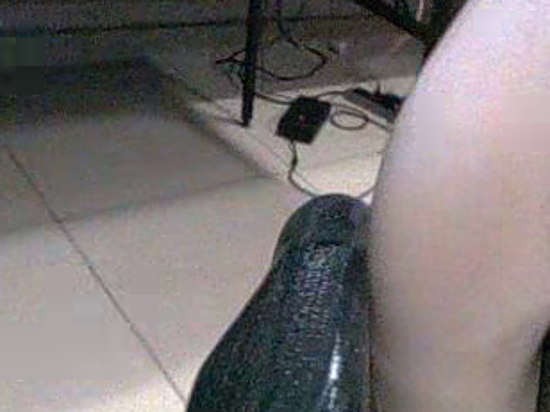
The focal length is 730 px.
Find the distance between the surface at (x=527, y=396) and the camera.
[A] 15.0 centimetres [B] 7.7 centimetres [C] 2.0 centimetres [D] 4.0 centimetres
[B]
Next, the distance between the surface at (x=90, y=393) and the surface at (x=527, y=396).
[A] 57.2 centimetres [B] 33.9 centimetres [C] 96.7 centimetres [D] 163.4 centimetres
[C]
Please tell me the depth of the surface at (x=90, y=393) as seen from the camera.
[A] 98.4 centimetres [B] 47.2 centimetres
[A]
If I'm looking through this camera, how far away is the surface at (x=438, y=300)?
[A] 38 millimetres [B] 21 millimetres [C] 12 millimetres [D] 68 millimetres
[D]
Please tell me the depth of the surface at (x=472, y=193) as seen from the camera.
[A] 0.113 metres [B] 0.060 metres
[B]
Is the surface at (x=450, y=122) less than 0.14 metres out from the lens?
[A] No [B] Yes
[B]
